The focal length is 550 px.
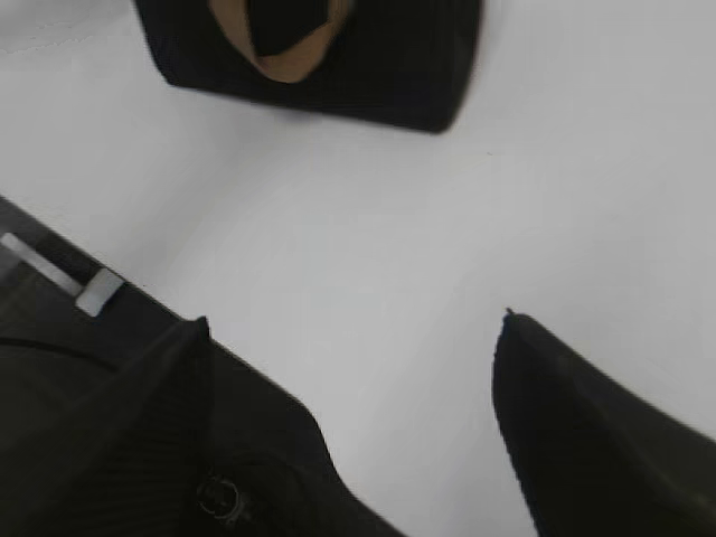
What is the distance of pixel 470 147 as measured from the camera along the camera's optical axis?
0.425 meters

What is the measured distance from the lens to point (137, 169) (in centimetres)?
43.5

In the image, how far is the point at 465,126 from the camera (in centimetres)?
43.3

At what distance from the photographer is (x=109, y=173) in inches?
17.12

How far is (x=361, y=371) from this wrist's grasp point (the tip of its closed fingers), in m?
0.235

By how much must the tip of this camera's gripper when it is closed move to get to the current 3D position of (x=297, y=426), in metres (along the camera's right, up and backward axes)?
(-0.038, -0.084, -0.215)

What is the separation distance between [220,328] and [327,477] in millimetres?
119

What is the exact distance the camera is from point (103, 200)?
0.423 meters

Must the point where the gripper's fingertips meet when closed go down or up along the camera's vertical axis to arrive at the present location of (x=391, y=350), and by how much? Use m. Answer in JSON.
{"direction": "down", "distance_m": 0.041}

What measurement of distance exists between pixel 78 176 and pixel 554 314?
1.215ft

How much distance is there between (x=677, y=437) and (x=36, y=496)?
8.0 centimetres

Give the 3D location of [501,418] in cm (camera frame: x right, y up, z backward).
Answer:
(3.0, -3.6, -11.7)

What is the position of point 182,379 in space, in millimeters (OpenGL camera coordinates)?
(-33, -24, -101)

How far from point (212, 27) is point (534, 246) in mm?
289

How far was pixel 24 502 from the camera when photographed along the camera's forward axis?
0.197ft

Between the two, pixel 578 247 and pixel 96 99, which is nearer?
pixel 578 247

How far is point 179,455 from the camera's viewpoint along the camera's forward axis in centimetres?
10.1

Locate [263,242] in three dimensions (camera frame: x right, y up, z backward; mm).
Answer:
(-70, 4, -398)

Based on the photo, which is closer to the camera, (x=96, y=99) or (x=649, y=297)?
(x=649, y=297)

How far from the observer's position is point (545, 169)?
411mm

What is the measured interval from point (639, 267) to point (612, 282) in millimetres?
22

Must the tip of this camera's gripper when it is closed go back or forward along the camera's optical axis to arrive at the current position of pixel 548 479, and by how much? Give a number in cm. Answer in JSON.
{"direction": "back", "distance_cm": 2.6}

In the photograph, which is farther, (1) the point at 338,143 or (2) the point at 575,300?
(1) the point at 338,143

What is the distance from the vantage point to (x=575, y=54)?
0.460 metres

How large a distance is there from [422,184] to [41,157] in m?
0.306
